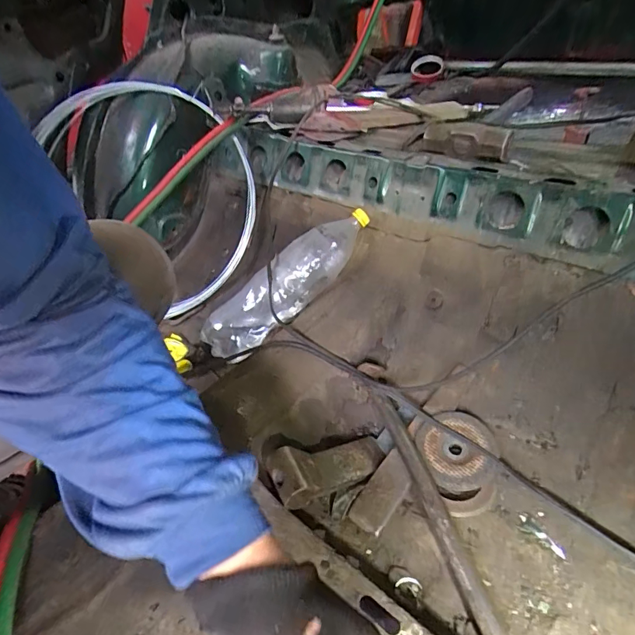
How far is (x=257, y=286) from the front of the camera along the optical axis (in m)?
0.72

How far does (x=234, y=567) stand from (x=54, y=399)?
155 millimetres

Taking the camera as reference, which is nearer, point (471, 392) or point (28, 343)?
point (28, 343)

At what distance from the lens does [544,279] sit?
566mm

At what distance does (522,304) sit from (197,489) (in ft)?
1.60

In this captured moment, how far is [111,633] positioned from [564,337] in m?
0.61

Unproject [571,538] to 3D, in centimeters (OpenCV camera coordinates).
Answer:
(27.2, 23.7, 45.7)

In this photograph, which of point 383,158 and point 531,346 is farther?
point 383,158

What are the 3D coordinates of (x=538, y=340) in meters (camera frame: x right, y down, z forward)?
(0.293, 0.031, 0.566)

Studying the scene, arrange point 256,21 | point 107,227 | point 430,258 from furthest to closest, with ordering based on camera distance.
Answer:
point 256,21
point 430,258
point 107,227

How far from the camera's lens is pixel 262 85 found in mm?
1023

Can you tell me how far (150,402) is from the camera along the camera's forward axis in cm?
28.5

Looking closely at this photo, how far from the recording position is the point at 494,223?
23.68 inches

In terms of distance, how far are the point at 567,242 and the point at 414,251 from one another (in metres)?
0.22

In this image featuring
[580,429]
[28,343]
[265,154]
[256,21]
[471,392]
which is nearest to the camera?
[28,343]

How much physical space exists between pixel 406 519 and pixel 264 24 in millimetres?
1331

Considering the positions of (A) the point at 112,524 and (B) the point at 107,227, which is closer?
(A) the point at 112,524

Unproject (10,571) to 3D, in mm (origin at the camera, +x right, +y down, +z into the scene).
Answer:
(-278, 230, 386)

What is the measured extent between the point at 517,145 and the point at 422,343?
33.5 centimetres

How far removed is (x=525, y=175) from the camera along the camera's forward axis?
572 millimetres

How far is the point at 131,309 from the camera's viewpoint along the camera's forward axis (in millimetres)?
312

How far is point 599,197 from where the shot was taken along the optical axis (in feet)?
1.70

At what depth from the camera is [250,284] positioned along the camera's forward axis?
723mm
